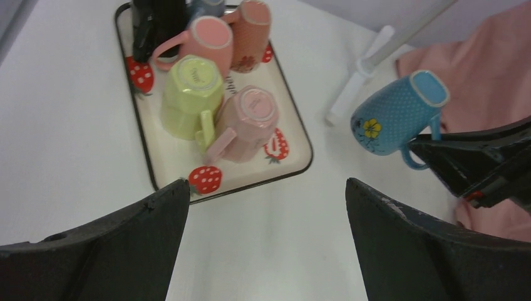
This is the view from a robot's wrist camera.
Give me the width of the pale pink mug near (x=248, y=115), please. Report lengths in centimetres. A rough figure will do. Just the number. 7
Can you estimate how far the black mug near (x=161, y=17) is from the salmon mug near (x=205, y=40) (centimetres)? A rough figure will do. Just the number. 8
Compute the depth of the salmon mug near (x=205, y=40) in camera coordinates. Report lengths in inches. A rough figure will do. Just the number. 14
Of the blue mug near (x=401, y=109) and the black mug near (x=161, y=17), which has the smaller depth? blue mug
